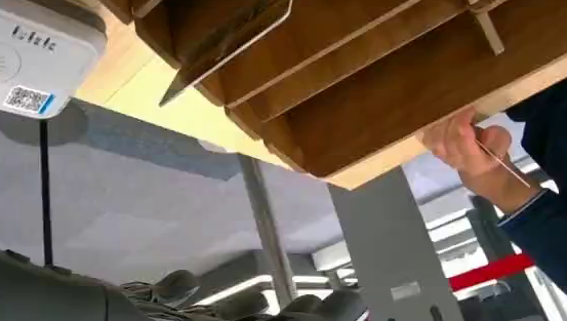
camera-to-pixel 166,187 distance: 2.05 meters
depth to the white sensor seen at 18,59: 0.24 meters
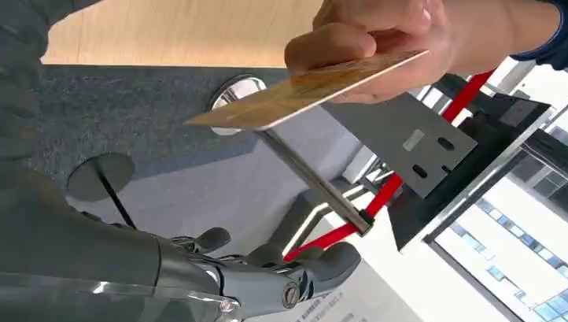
camera-to-pixel 539,293 distance: 3.14 meters
depth to pixel 220,198: 2.26 meters
